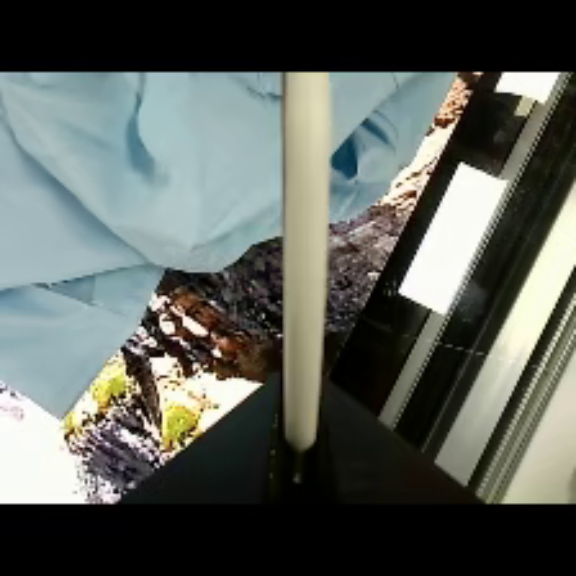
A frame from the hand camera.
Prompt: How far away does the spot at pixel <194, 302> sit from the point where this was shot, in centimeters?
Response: 40.7cm

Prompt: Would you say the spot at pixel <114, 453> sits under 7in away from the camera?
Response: nope

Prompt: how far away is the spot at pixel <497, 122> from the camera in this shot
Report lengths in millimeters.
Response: 357mm

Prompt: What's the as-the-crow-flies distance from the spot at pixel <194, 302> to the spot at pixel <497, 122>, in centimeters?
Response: 21.6cm

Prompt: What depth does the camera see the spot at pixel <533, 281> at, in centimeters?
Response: 36.1cm

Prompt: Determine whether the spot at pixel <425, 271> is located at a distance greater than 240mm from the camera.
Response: yep

